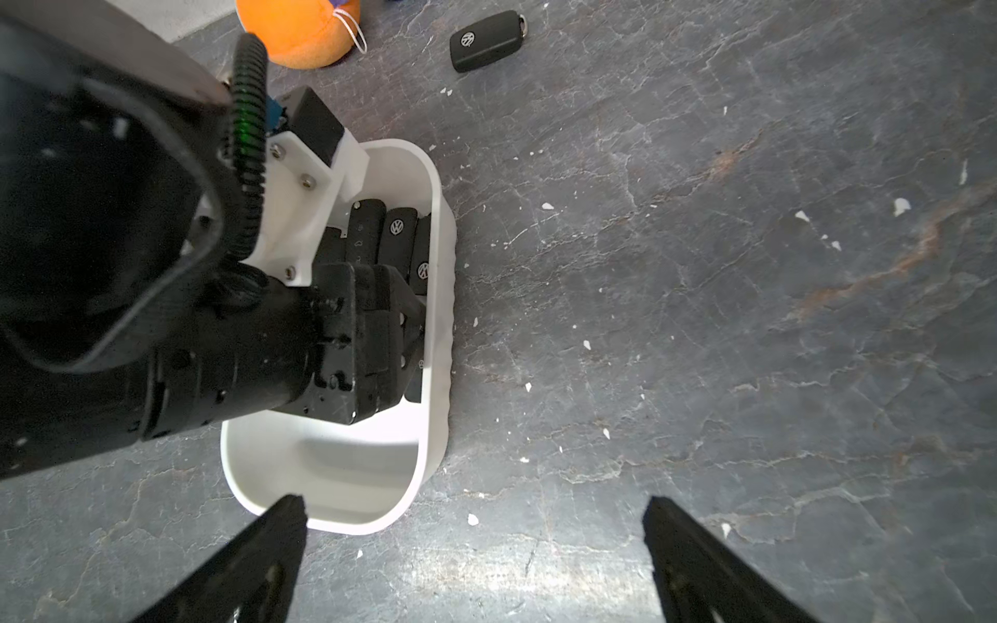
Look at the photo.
Q: Tell me whether the orange plush located at (x=302, y=33) is left or right of the end effector.
A: Left.
Q: From the camera's perspective on the wrist, up or down to point at the orange plush located at (x=302, y=33)?
A: Up.
